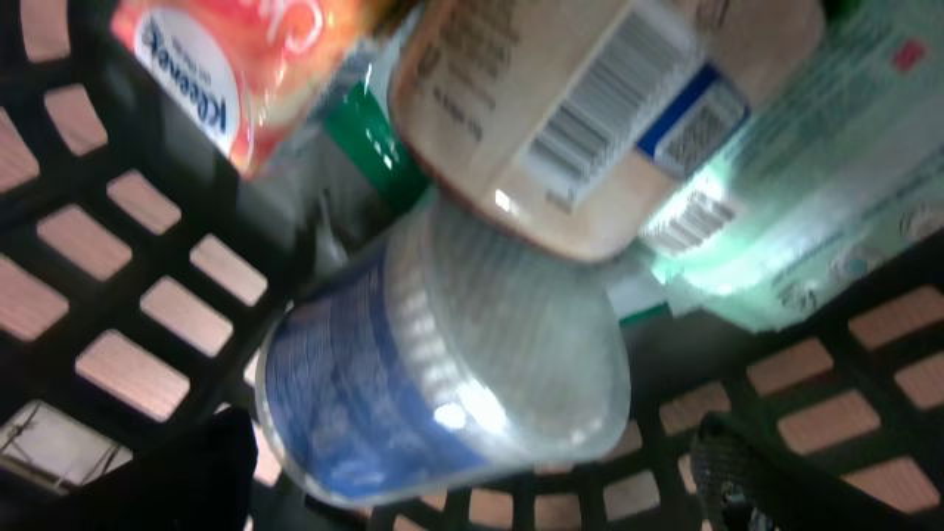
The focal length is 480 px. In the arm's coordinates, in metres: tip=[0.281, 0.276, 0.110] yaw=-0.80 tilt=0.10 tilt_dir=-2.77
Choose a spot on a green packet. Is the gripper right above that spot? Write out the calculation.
Green packet: at (814, 198)
Going straight down, the gripper lands at: (472, 415)
Error right in the image ≈ 0.086 m
Error up in the image ≈ 0.031 m
Image right, in the arm's axes = (cos(yaw), sin(yaw)) = (cos(-0.80), sin(-0.80)) = (0.697, -0.717)
Image up, in the arm's axes = (-sin(yaw), cos(yaw)) = (0.717, 0.697)
Move = error right × image right + error up × image up = 0.086 × (0.697, -0.717) + 0.031 × (0.717, 0.697) = (0.082, -0.040) m
Goal = tip + move = (0.281, 0.276) + (0.082, -0.040) = (0.363, 0.236) m
Length of the move = √(0.082² + (-0.040)²) = 0.091 m
Lined up (within 0.02 m)? 0.091 ≥ 0.02, so no
